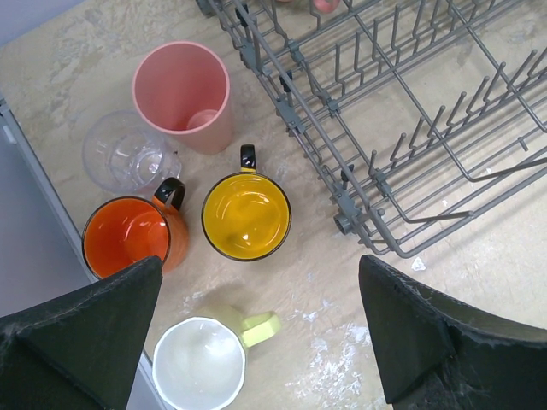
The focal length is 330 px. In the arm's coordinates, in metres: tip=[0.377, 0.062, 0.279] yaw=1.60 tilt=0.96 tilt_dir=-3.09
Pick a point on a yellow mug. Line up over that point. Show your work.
Yellow mug: pixel (245, 213)
Spot straight below the gripper: (275, 255)
Offset right in the image ≈ -0.036 m
Offset up in the image ≈ 0.052 m
Image right, in the arm's axes = (cos(yaw), sin(yaw)) = (cos(1.60), sin(1.60)) = (-0.029, 1.000)
Image up, in the arm's axes = (-sin(yaw), cos(yaw)) = (-1.000, -0.029)
Move = offset right × image right + offset up × image up = -0.036 × (-0.029, 1.000) + 0.052 × (-1.000, -0.029) = (-0.051, -0.038) m
Target = tip + move = (0.377, 0.062) + (-0.051, -0.038) = (0.326, 0.024) m
Distance to move = √((-0.051)² + (-0.038)²) = 0.064 m
Lined up before the move (within 0.02 m)? 0.064 ≥ 0.02, so no
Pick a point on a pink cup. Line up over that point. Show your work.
Pink cup: pixel (181, 83)
Spot straight below the gripper: (275, 255)
Offset right in the image ≈ -0.097 m
Offset up in the image ≈ 0.181 m
Image right, in the arm's axes = (cos(yaw), sin(yaw)) = (cos(1.60), sin(1.60)) = (-0.029, 1.000)
Image up, in the arm's axes = (-sin(yaw), cos(yaw)) = (-1.000, -0.029)
Move = offset right × image right + offset up × image up = -0.097 × (-0.029, 1.000) + 0.181 × (-1.000, -0.029) = (-0.178, -0.102) m
Target = tip + move = (0.377, 0.062) + (-0.178, -0.102) = (0.199, -0.040) m
Distance to move = √((-0.178)² + (-0.102)²) = 0.205 m
Lined up before the move (within 0.02 m)? 0.205 ≥ 0.02, so no
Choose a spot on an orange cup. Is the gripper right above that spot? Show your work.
Orange cup: pixel (132, 228)
Spot straight below the gripper: (275, 255)
Offset right in the image ≈ -0.172 m
Offset up in the image ≈ 0.033 m
Image right, in the arm's axes = (cos(yaw), sin(yaw)) = (cos(1.60), sin(1.60)) = (-0.029, 1.000)
Image up, in the arm's axes = (-sin(yaw), cos(yaw)) = (-1.000, -0.029)
Move = offset right × image right + offset up × image up = -0.172 × (-0.029, 1.000) + 0.033 × (-1.000, -0.029) = (-0.028, -0.173) m
Target = tip + move = (0.377, 0.062) + (-0.028, -0.173) = (0.349, -0.111) m
Distance to move = √((-0.028)² + (-0.173)²) = 0.175 m
Lined up (within 0.02 m)? 0.175 ≥ 0.02, so no
